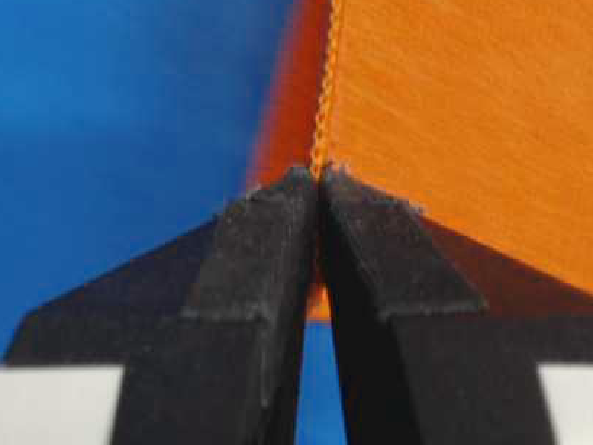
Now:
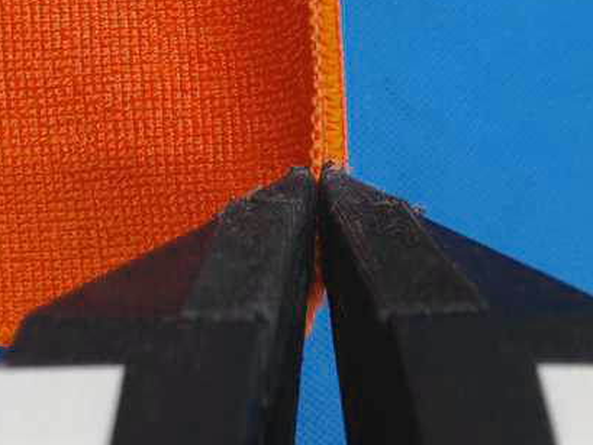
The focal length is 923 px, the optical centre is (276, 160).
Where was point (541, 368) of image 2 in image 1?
on the gripper
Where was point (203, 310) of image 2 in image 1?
on the gripper
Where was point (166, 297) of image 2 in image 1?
on the gripper
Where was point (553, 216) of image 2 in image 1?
out of view
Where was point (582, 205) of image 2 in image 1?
out of view
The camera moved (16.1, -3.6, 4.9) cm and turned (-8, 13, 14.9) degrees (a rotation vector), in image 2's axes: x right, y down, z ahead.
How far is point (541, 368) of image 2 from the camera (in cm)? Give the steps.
In image 1: it moves with the camera, so can't triangulate
Estimated depth ≈ 7.2 cm
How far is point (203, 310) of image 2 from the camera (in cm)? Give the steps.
In image 1: it moves with the camera, so can't triangulate
Estimated depth ≈ 8.1 cm
